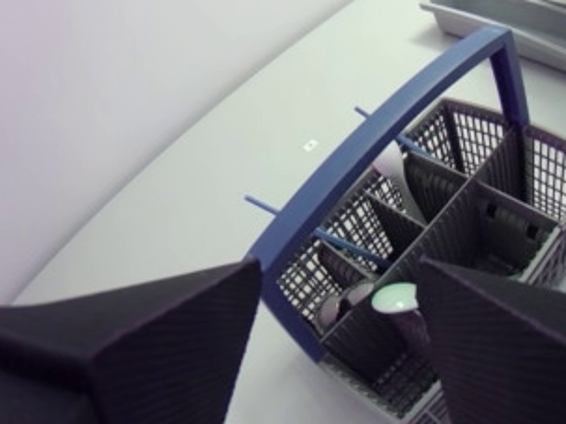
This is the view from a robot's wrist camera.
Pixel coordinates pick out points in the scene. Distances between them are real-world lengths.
The direct distance between the spot at pixel (507, 36) and the spot at pixel (551, 176) works out to 5.2 in.
Looking through the camera, the spot at pixel (507, 36) is about 8.4 in away.
From the camera's viewpoint, the closer of the spot at pixel (243, 232) and the spot at pixel (551, 176) is the spot at pixel (551, 176).
The camera is separated from the spot at pixel (266, 331) by 16.3 in.
